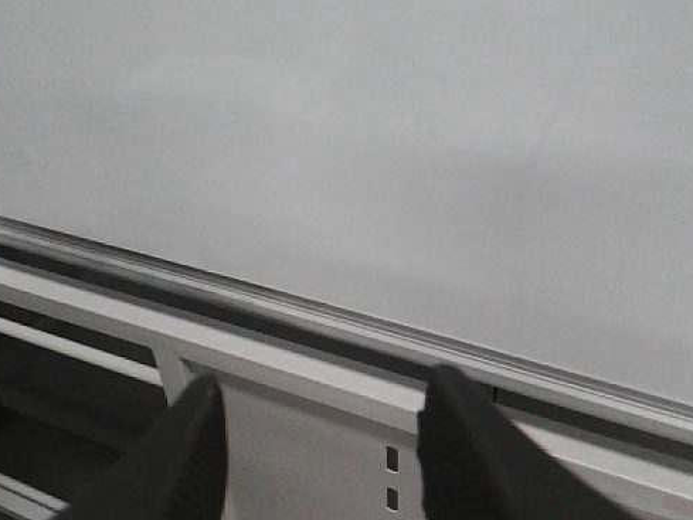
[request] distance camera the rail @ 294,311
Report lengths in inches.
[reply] 14.3 inches
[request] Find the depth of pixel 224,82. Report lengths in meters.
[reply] 0.293 meters
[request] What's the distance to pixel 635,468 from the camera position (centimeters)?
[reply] 33.9 centimeters
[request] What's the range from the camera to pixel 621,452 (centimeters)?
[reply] 33.9 centimeters
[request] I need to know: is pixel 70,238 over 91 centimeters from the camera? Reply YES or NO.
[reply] NO
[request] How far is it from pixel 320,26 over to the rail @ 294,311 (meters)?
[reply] 0.156 meters
